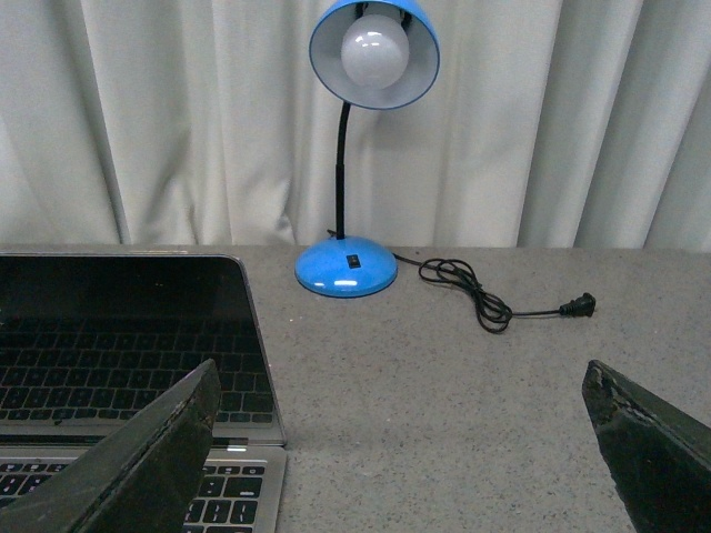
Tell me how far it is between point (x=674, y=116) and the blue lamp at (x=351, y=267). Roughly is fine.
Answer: about 47 centimetres
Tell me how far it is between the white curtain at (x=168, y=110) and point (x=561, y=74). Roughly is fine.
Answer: about 53 centimetres
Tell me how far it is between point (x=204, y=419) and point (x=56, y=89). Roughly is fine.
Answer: about 64 centimetres
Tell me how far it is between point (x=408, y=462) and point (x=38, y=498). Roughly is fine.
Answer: about 33 centimetres
